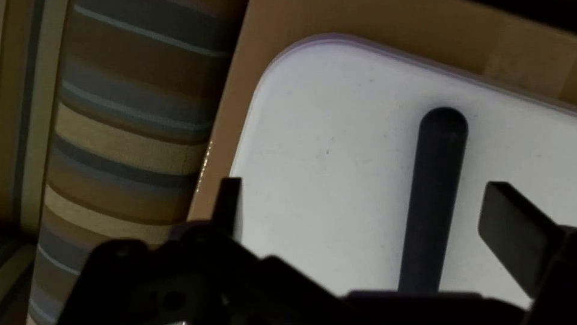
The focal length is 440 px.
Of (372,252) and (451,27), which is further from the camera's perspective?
(372,252)

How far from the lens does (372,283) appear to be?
285 mm

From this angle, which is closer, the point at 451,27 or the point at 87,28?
the point at 451,27

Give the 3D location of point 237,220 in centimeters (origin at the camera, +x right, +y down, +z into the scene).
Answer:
(-1.5, 1.7, 13.1)

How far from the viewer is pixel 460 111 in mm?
241

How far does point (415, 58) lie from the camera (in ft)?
0.823

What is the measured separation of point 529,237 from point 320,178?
0.473 ft

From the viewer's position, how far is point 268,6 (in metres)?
0.274

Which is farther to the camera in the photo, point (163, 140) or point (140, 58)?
point (163, 140)

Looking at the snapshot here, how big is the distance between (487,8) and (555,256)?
18.3cm

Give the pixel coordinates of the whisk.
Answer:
(433, 200)

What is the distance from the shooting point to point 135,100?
330mm

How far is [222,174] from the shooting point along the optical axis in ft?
1.007

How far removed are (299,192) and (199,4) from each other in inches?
5.81

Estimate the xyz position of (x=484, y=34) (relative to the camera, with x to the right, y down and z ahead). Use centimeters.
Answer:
(11.1, -7.2, 24.8)

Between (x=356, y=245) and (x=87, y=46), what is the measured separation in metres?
0.241

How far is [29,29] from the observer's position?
1.686 ft

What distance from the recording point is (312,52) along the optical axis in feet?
0.792
